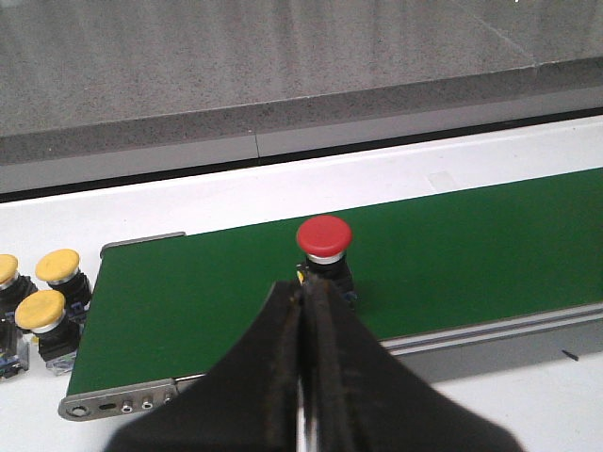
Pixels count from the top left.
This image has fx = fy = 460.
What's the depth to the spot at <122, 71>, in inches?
27.2in
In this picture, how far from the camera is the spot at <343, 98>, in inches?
23.3in
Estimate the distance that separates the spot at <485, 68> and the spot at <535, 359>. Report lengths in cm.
37.4cm
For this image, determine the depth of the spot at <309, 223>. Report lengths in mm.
338mm
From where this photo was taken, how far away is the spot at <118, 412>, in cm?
32.9cm
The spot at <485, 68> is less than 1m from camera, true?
yes
